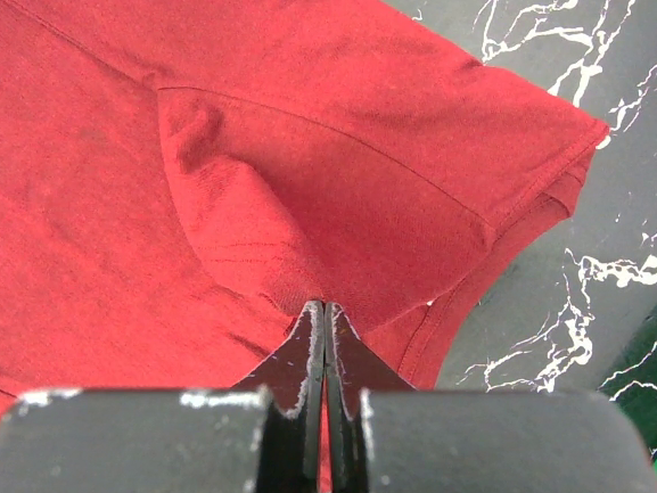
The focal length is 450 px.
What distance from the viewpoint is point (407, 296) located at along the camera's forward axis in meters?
0.23

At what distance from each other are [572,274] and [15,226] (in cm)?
35.3

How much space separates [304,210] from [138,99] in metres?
0.12

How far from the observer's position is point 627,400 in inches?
11.56

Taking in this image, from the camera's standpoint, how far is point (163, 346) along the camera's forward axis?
0.914 feet

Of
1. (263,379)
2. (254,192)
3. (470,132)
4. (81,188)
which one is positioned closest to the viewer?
(263,379)

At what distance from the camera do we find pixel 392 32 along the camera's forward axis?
253 mm

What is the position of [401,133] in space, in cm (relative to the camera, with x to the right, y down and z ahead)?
(4.1, -6.4, 25.3)

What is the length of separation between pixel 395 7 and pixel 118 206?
0.21 metres

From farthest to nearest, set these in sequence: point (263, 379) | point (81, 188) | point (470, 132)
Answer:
point (81, 188)
point (470, 132)
point (263, 379)

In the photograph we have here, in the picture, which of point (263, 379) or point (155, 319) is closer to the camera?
point (263, 379)

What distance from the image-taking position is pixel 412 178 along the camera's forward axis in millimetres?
253

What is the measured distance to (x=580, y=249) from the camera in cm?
28.7

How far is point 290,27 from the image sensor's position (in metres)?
0.26

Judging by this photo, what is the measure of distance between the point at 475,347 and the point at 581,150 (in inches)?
5.26

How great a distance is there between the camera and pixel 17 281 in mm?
273

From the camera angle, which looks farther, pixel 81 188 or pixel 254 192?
pixel 81 188

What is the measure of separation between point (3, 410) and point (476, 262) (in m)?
0.30

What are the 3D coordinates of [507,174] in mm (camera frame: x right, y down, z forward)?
(99, -40, 247)

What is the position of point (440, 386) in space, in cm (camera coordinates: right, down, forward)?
(7.3, 9.1, 28.8)

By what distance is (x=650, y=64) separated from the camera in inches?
11.17

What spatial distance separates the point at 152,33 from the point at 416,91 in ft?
0.51

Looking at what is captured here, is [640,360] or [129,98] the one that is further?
[640,360]
